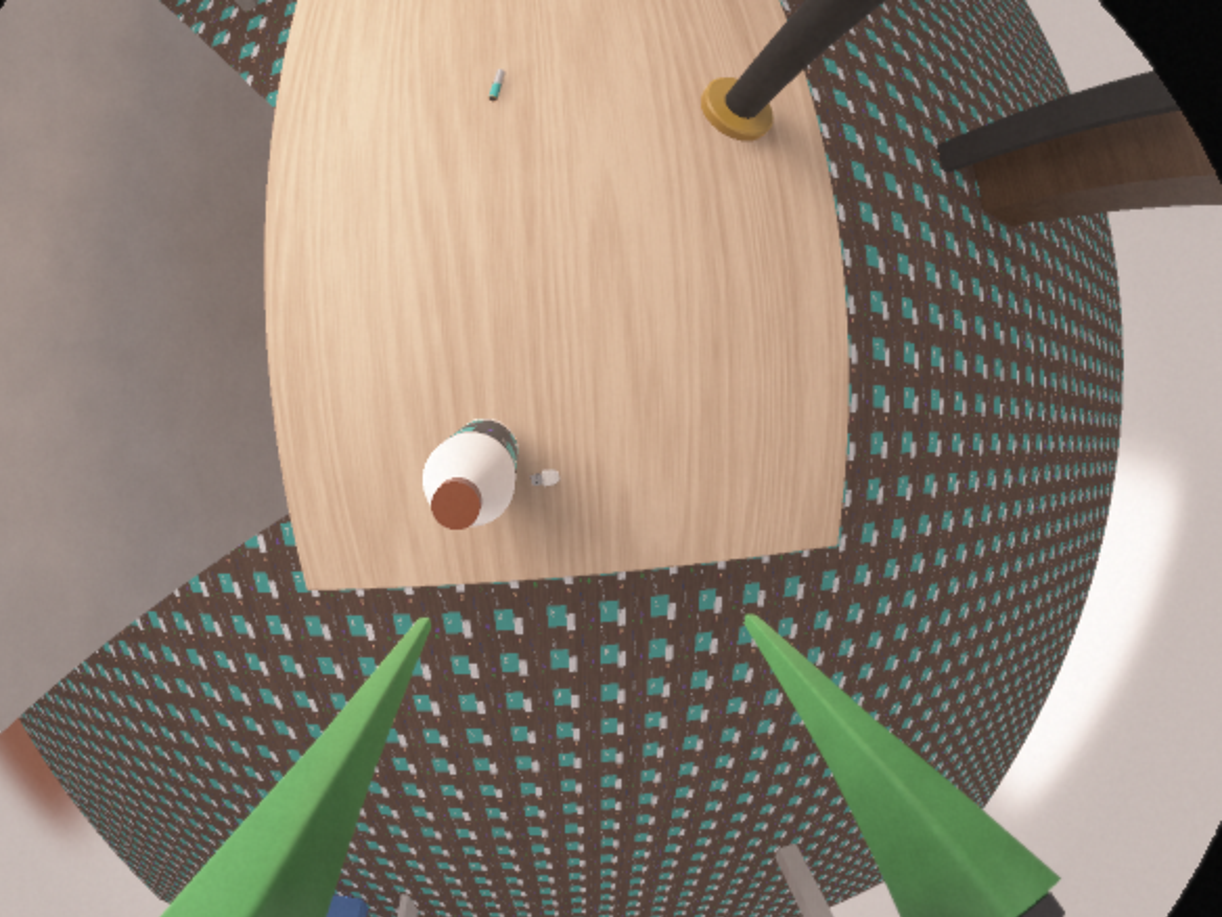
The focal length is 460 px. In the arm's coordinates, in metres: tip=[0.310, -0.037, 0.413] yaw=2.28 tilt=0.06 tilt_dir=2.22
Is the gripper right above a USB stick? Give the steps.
USB stick: pixel (545, 478)
Where the gripper would land: (543, 447)
Offset right in the picture ≈ 0.001 m
Offset up in the picture ≈ -0.031 m
Picture right, in the arm's axes = (cos(yaw), sin(yaw)) = (cos(2.28), sin(2.28)) = (-0.651, 0.759)
Picture up, in the arm's axes = (-sin(yaw), cos(yaw)) = (-0.759, -0.651)
Move = offset right × picture right + offset up × picture up = 0.001 × (-0.651, 0.759) + (-0.031) × (-0.759, -0.651) = (0.023, 0.021) m
New position = tip + move = (0.310, -0.037) + (0.023, 0.021) = (0.333, -0.016) m
Distance to move = √(0.023² + 0.021²) = 0.031 m
Lined up (within 0.02 m)? 0.031 ≥ 0.02, so no
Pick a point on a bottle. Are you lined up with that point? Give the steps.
Bottle: pixel (478, 467)
Where the gripper would land: (543, 447)
Offset right in the picture ≈ -0.051 m
Offset up in the picture ≈ 0.013 m (as if seen from straight overhead; perspective puts the point's pixel below the landing spot)
Picture right, in the arm's axes = (cos(yaw), sin(yaw)) = (cos(2.28), sin(2.28)) = (-0.651, 0.759)
Picture up, in the arm's axes = (-sin(yaw), cos(yaw)) = (-0.759, -0.651)
Move = offset right × picture right + offset up × picture up = -0.051 × (-0.651, 0.759) + 0.013 × (-0.759, -0.651) = (0.023, -0.047) m
New position = tip + move = (0.310, -0.037) + (0.023, -0.047) = (0.333, -0.084) m
Distance to move = √(0.023² + (-0.047)²) = 0.052 m
Lined up (within 0.02 m)? 0.052 ≥ 0.02, so no
